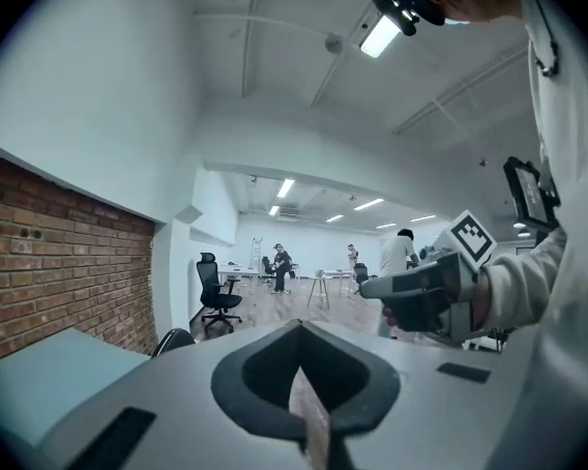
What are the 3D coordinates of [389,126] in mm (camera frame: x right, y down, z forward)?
(1677, -1946, 2223)

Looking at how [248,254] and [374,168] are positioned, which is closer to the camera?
[374,168]

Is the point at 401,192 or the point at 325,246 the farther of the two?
the point at 325,246

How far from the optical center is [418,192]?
91.82 inches

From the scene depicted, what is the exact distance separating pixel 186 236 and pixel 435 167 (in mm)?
4673

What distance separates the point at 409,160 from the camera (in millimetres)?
2340

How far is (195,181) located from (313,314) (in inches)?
120.38

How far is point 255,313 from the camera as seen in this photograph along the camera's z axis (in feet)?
9.440

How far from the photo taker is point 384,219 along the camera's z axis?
5118mm

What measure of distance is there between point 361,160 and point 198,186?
2.126 m

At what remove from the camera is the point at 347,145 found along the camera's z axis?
2.010 meters

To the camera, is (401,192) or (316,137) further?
(401,192)

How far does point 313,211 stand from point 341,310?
341.7cm

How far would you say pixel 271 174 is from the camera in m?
1.836

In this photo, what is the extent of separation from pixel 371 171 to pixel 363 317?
8.954 ft

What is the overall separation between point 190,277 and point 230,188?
2955 millimetres

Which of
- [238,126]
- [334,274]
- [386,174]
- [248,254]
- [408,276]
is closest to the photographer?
[408,276]

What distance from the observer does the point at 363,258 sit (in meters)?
5.918

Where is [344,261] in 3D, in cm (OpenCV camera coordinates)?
(194.0, 101.3, 581.6)

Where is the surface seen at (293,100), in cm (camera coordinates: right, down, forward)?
(-1.5, -190.0, 184.9)

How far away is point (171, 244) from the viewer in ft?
4.135

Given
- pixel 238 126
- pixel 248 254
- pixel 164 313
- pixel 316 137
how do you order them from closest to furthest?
1. pixel 164 313
2. pixel 238 126
3. pixel 316 137
4. pixel 248 254

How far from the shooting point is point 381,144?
2.189 metres
